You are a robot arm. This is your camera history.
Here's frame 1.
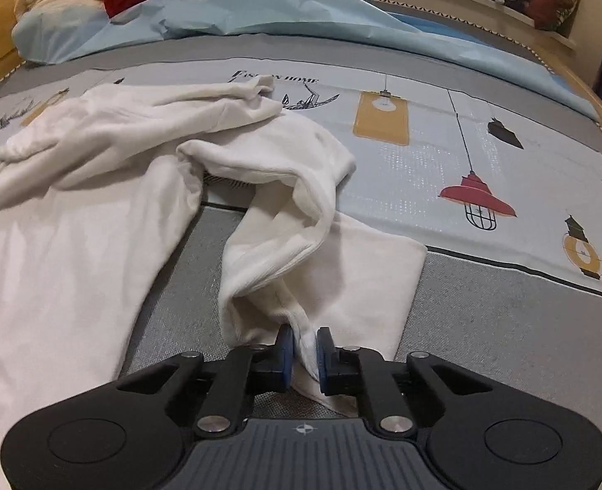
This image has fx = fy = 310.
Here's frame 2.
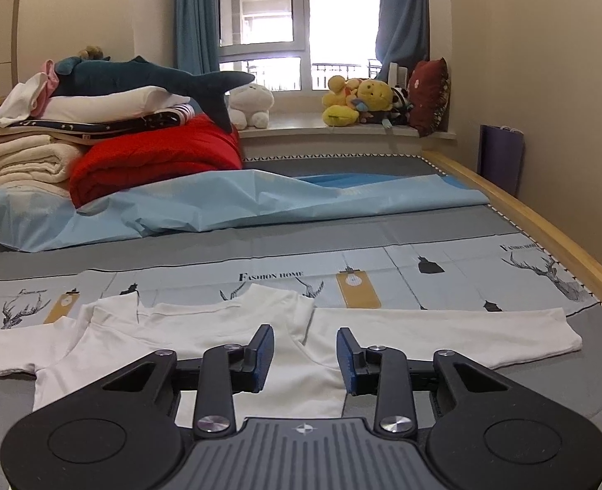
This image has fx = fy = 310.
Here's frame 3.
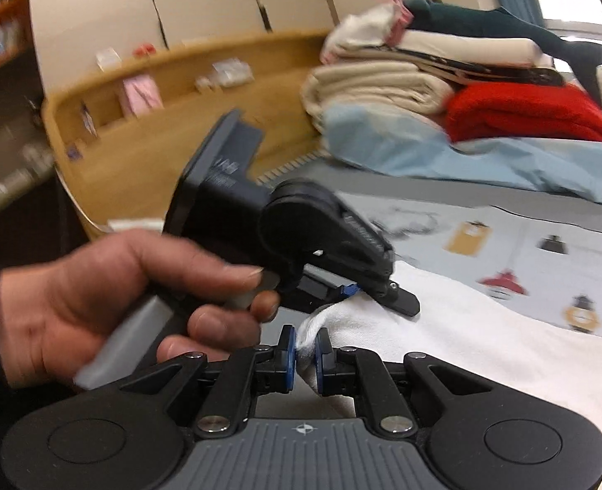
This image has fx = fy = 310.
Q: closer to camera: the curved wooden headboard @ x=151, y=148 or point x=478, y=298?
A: point x=478, y=298
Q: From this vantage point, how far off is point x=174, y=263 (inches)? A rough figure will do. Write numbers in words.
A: five inches
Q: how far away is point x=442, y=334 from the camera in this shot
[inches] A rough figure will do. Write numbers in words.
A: nine inches
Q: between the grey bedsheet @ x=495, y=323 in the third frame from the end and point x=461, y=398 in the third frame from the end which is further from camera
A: the grey bedsheet @ x=495, y=323 in the third frame from the end
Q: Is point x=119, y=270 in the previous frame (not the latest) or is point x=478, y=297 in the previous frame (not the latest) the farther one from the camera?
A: point x=119, y=270 in the previous frame (not the latest)
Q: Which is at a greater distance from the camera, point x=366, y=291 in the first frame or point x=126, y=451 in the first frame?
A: point x=366, y=291 in the first frame
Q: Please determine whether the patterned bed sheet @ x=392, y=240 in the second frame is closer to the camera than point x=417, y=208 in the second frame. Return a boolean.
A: true
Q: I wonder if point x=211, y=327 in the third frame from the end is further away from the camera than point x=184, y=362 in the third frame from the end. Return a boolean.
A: true
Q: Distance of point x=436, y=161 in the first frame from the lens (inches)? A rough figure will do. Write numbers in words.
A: eleven inches
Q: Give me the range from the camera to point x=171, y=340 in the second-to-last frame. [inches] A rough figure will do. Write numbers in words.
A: eighteen inches
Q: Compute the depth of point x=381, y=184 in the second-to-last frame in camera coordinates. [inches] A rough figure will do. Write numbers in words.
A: thirty-eight inches
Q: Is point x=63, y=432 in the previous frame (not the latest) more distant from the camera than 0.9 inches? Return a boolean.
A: true
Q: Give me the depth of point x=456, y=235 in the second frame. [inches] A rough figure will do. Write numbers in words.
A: twenty-eight inches
